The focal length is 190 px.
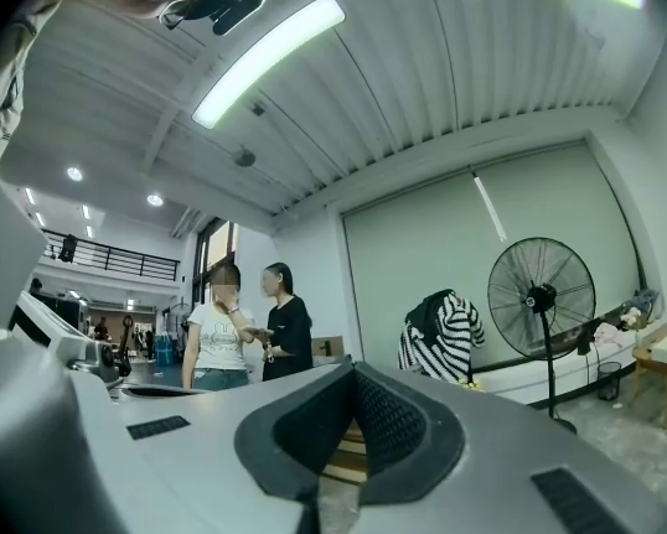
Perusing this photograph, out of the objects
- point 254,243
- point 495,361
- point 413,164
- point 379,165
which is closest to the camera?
point 495,361

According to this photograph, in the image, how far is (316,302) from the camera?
221.0 cm

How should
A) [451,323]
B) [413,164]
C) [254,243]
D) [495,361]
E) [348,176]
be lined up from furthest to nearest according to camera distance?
1. [254,243]
2. [348,176]
3. [413,164]
4. [495,361]
5. [451,323]

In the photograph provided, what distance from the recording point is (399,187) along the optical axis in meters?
2.060

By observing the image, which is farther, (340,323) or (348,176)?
(348,176)

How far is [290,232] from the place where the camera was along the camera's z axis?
2717 millimetres

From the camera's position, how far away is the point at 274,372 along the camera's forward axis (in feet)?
2.895

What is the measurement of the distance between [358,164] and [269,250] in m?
1.828

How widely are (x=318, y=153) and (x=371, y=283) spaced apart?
156.0 centimetres

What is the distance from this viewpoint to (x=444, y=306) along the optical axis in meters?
1.151

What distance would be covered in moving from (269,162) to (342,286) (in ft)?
5.259

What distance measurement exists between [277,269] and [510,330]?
1.599 metres

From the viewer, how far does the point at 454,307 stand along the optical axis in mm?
1093

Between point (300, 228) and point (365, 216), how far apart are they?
3.018ft

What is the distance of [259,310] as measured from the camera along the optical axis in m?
2.788

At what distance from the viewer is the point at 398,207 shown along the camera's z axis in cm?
207.5

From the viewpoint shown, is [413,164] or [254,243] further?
[254,243]

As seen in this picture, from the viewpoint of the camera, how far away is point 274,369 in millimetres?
885

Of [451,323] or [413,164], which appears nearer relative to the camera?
[451,323]

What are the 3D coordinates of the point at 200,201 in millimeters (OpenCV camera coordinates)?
(-1595, -781, 1959)

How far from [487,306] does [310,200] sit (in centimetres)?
243.8

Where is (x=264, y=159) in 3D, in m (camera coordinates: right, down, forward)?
(-0.758, -1.160, 1.839)

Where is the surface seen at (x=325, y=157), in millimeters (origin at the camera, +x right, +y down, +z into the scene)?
(-106, -1206, 1920)
